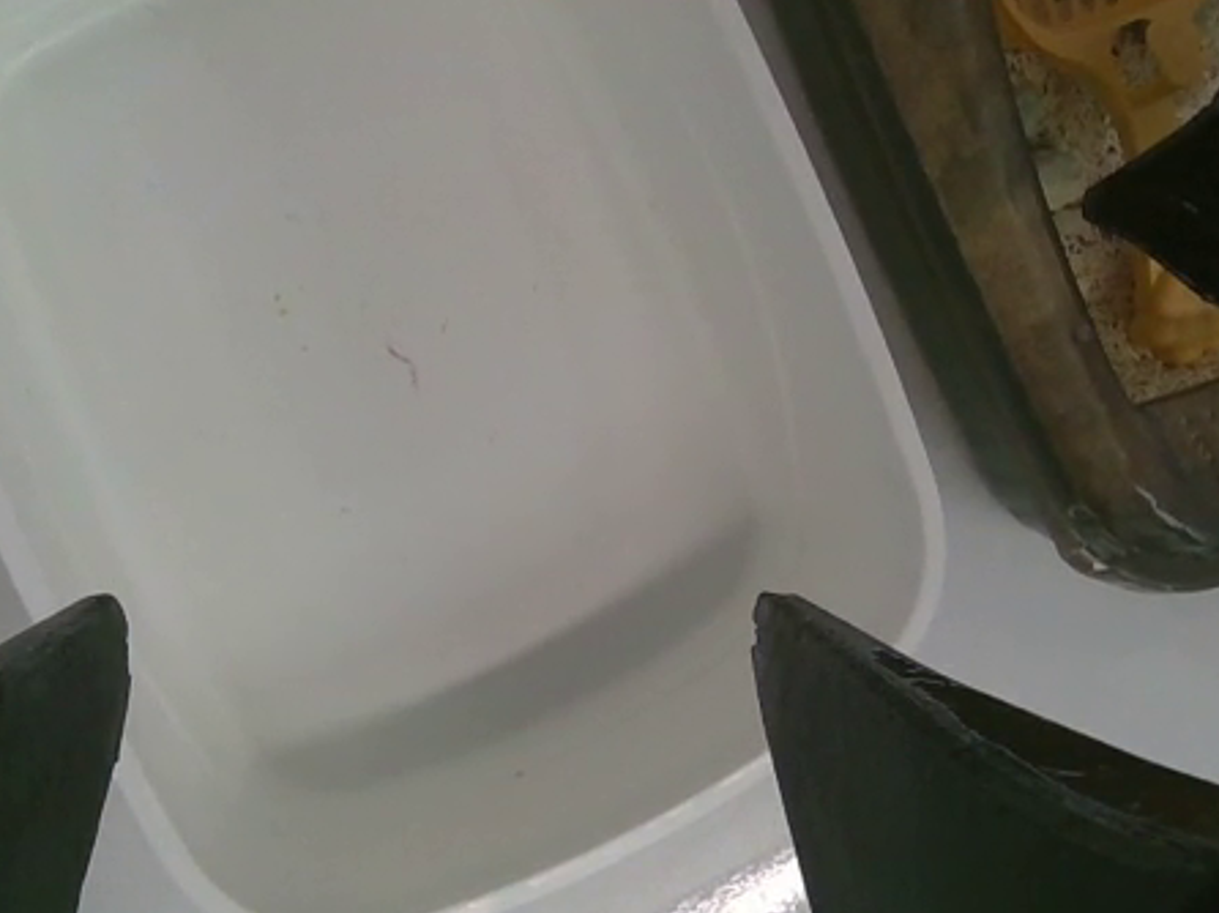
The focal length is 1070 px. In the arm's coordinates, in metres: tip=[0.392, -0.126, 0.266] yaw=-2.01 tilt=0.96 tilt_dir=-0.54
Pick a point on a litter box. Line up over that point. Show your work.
Litter box: pixel (370, 277)
Spot straight below the gripper: (346, 596)
Offset right in the picture ≈ 0.008 m
Offset up in the picture ≈ 0.120 m
Picture right, in the arm's axes = (cos(yaw), sin(yaw)) = (cos(-2.01), sin(-2.01)) = (-0.425, -0.905)
Picture up, in the arm's axes = (-sin(yaw), cos(yaw)) = (0.905, -0.425)
Move = offset right · picture right + offset up · picture up = 0.008 · (-0.425, -0.905) + 0.120 · (0.905, -0.425) = (0.105, -0.058) m
Goal = tip + move = (0.392, -0.126) + (0.105, -0.058) = (0.497, -0.184) m
Length of the move = √(0.105² + (-0.058)²) = 0.120 m
Already lined up (within 0.02 m)? 0.120 ≥ 0.02, so no
